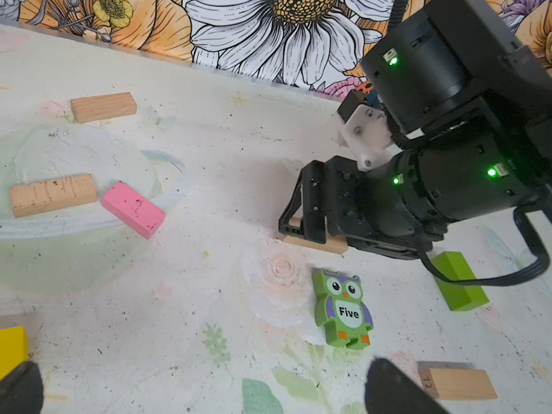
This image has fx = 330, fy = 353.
Estimate how far from the lens the spot at pixel (103, 182) is. In mm, please.
329

Would you say the spot at pixel (304, 246) sits under 250 millimeters away from the camera? Answer yes or no.
no

Checking: how far is the spot at pixel (33, 40) from my camera right now in mm?
391

